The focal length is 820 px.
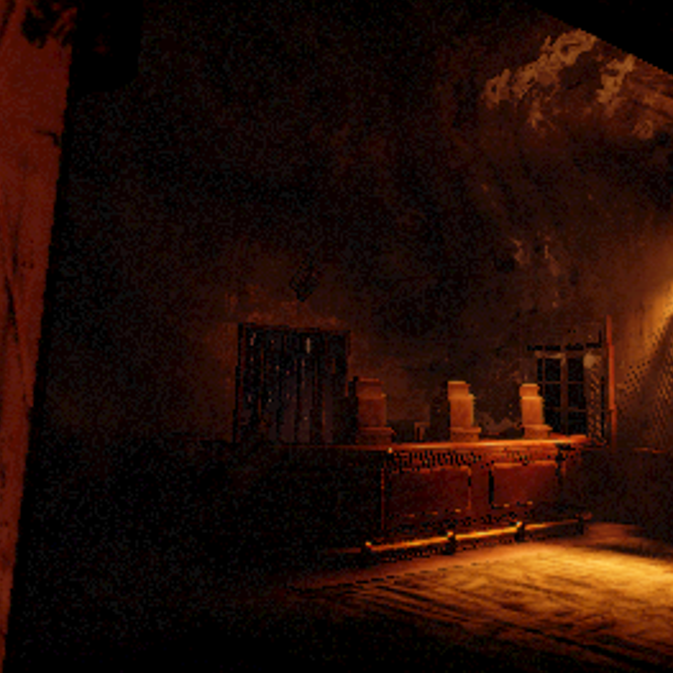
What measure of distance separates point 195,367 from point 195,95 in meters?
3.68

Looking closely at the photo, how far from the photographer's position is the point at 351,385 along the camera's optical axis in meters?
7.79

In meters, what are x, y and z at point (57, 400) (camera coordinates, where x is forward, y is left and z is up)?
(8.80, 2.82, -0.58)

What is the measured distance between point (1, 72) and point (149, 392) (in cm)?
899

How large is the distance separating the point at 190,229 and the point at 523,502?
4.83 metres

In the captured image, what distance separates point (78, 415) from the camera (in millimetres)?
8925

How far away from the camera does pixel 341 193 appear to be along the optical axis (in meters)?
10.4

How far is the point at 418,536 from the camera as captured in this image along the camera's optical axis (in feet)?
26.0

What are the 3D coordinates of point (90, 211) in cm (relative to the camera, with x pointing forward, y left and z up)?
(901, 265, 142)

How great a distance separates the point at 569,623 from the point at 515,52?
392 cm

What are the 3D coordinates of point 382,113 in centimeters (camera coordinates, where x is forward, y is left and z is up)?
(727, -44, 206)

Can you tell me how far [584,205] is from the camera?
1045 cm

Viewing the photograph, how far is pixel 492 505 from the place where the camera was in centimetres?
847

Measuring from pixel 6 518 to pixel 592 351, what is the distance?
10344mm

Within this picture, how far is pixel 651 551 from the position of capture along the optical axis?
807 centimetres

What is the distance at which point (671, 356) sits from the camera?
31.3 feet

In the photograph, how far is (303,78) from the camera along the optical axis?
255 inches

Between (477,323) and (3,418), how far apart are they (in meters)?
11.6
